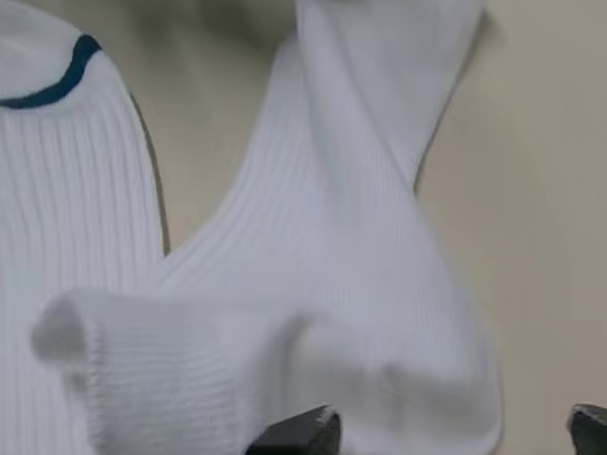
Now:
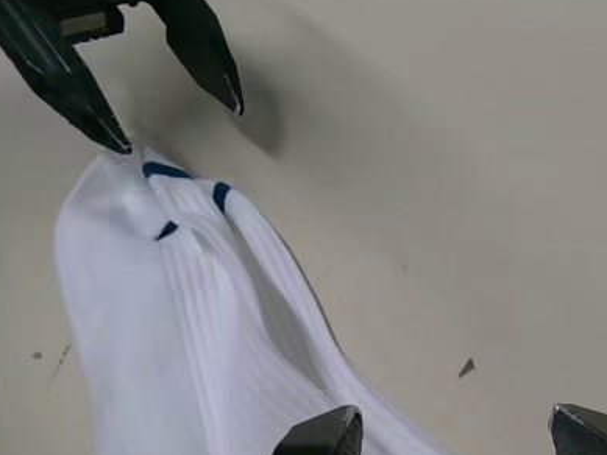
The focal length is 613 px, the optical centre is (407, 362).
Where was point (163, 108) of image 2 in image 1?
out of view
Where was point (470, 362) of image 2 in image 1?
hidden
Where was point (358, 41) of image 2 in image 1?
out of view
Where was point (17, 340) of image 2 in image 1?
out of view
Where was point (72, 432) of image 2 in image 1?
out of view
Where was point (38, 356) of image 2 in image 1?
out of view
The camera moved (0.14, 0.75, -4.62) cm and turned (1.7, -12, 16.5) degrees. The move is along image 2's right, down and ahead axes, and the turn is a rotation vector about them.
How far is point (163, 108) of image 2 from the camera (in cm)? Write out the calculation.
Same point in image 1: out of view, so can't triangulate
Depth by eye ~ 28.8 cm
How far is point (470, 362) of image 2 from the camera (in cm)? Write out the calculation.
Same point in image 1: hidden, so can't triangulate
Depth by eye ~ 18.3 cm
